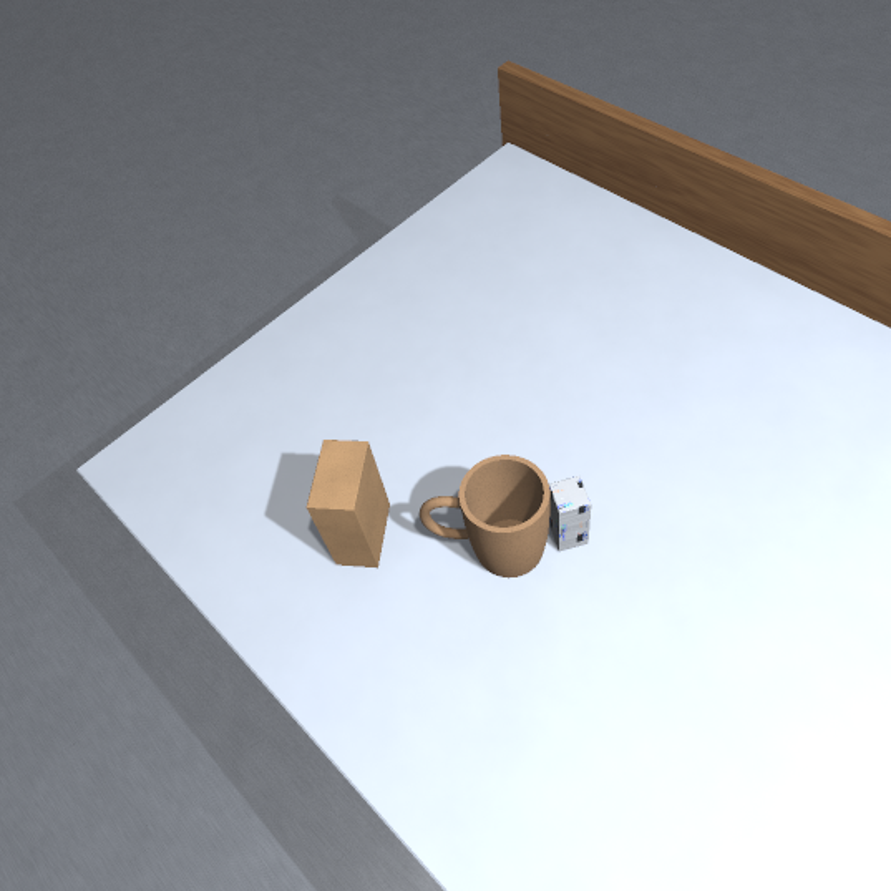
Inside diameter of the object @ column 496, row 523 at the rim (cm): 6.7 cm
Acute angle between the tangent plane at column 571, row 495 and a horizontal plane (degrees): 0°
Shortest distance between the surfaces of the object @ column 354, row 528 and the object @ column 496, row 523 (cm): 4.5 cm
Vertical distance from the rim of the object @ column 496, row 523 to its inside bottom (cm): 9.9 cm
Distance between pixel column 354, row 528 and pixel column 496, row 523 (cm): 15.1 cm
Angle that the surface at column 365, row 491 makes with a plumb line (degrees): 1°
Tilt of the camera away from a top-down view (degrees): 35°
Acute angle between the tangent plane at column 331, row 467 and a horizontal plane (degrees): 0°
